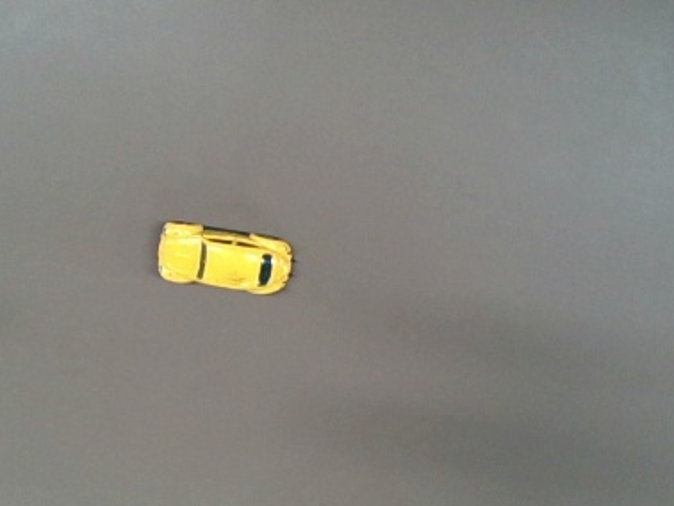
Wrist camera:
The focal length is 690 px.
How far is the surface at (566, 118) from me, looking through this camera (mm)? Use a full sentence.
In camera coordinates, the surface at (566, 118) has a depth of 564 millimetres.
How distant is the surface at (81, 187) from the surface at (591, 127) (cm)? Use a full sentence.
Taking depth into account, the surface at (591, 127) and the surface at (81, 187) are 40.7 centimetres apart.
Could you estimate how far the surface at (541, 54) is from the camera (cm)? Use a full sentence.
Relative to the camera, the surface at (541, 54) sits at a depth of 55.3 centimetres.
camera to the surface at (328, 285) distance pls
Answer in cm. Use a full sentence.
The estimated depth of the surface at (328, 285) from the camera is 57.5 centimetres.
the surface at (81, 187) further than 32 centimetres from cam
Yep
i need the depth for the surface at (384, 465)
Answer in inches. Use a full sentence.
In camera coordinates, the surface at (384, 465) has a depth of 23.9 inches.
